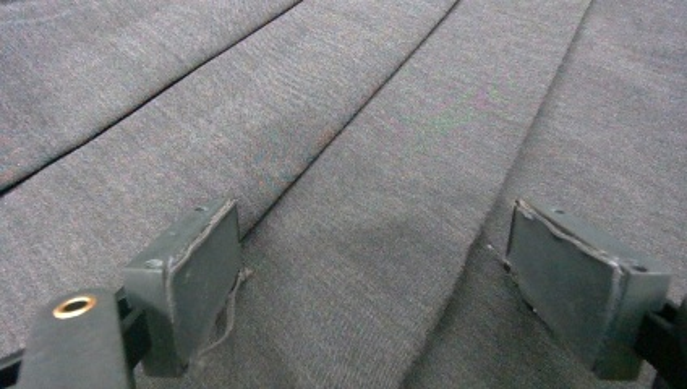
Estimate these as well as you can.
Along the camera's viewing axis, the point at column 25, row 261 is 9.2 cm out.
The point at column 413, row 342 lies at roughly 8.1 cm from the camera.
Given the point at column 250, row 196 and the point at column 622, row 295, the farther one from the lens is the point at column 250, row 196.
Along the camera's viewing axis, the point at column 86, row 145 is 11.6 cm out.
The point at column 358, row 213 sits 9.8 cm from the camera.
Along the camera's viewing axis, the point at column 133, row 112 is 12.6 cm out.
